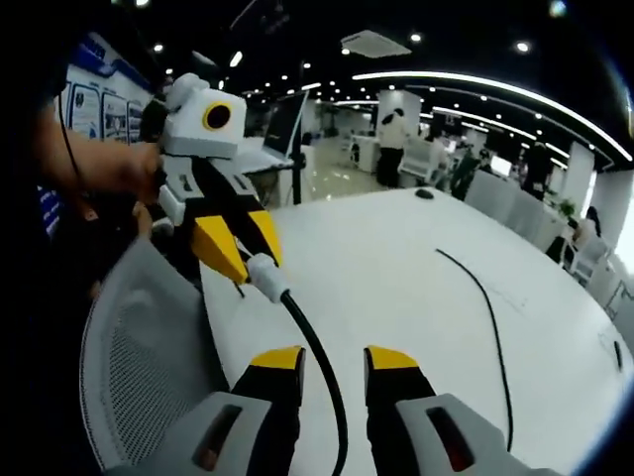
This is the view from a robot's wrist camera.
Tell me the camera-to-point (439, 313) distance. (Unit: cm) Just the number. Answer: 34.5
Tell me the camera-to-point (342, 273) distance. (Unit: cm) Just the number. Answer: 42.9
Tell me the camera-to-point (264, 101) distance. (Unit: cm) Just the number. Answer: 461.5
